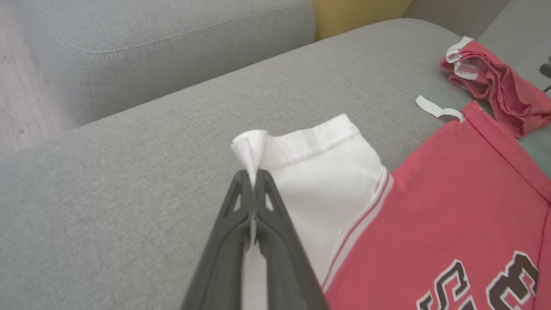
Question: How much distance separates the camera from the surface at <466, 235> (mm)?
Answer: Roughly 246 mm from the viewpoint.

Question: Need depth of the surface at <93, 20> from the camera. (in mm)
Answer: It's about 368 mm away.

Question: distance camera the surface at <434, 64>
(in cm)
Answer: I'd estimate 43.7 cm.

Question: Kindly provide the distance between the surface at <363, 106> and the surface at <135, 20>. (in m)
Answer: I get 0.370 m.

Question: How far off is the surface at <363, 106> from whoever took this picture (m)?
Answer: 0.324 m.

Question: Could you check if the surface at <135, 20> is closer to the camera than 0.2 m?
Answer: no

